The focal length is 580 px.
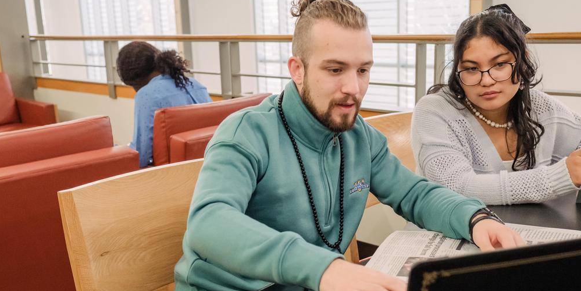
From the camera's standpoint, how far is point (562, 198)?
1428mm

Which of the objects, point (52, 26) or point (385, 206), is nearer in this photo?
point (385, 206)

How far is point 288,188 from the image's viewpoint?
3.69 ft

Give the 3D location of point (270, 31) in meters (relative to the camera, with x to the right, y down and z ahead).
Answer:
(-0.26, -1.44, 7.27)

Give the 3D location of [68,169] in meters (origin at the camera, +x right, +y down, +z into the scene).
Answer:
(-0.80, 0.08, 2.05)

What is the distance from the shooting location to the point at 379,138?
1.34m

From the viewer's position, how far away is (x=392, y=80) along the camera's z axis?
6454 mm

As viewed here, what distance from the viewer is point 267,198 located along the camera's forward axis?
112cm

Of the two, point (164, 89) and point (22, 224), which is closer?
point (22, 224)

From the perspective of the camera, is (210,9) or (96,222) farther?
(210,9)

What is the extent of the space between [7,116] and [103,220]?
512cm

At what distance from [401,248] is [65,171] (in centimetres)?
140

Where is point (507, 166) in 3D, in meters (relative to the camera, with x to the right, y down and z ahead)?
(0.60, 0.06, 1.60)

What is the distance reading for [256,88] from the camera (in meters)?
7.44

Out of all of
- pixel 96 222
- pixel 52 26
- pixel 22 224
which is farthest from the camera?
pixel 52 26

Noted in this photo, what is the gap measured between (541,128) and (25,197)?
5.48 ft

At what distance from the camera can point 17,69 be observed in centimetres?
636

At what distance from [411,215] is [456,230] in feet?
0.51

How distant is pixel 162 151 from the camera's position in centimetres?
249

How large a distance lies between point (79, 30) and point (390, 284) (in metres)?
9.85

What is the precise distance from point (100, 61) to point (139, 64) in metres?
6.52

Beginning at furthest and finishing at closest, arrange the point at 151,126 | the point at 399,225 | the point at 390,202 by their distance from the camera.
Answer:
the point at 151,126 > the point at 399,225 > the point at 390,202

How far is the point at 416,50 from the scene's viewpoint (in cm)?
306
